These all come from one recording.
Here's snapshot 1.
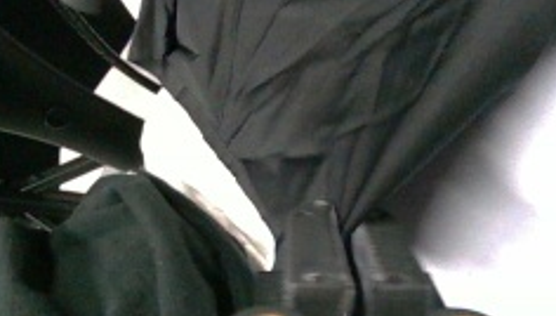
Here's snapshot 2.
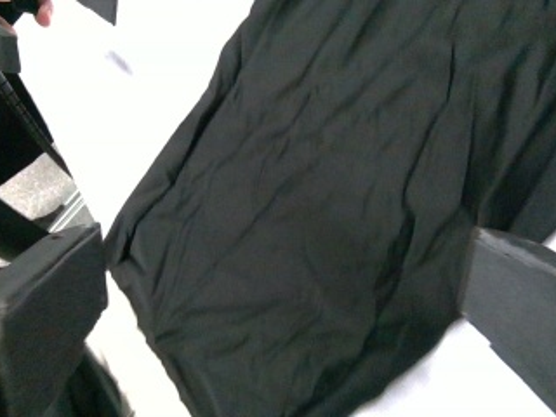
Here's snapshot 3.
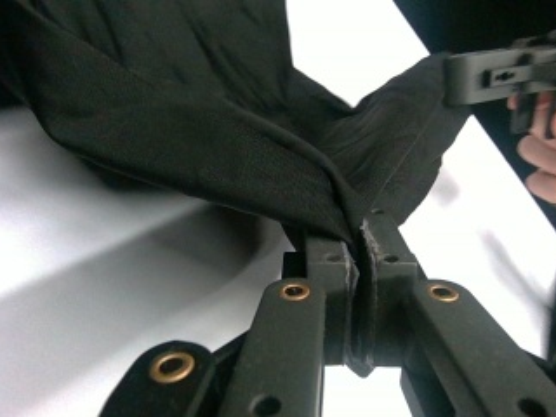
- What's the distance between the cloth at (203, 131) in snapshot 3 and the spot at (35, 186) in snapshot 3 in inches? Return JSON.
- {"estimate_in": 2.5}
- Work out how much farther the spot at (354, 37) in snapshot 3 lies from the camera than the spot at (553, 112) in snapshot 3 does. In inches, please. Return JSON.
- {"estimate_in": 5.1}
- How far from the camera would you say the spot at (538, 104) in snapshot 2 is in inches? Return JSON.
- {"estimate_in": 6.4}
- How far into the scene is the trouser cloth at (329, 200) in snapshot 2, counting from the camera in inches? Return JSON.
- {"estimate_in": 7.2}
